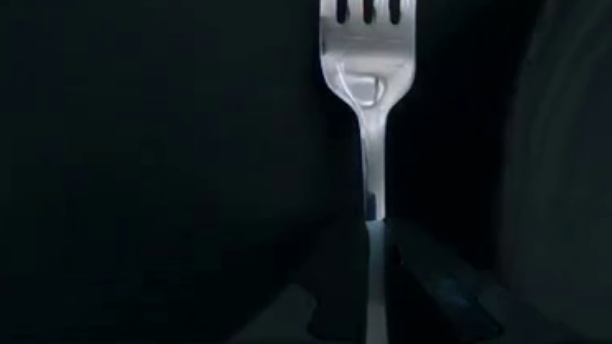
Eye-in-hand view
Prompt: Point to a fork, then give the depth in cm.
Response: (366, 13), 12.0 cm

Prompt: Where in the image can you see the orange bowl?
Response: I can't tell, because I don't see any orange bowl.

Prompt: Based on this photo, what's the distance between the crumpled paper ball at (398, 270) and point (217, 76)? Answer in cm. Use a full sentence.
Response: No crumpled paper ball in view, so I can't say.

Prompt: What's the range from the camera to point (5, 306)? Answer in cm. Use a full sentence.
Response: The distance from the camera to point (5, 306) is 10.7 cm.

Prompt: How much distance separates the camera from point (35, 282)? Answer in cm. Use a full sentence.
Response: The distance from the camera to point (35, 282) is 10.9 cm.

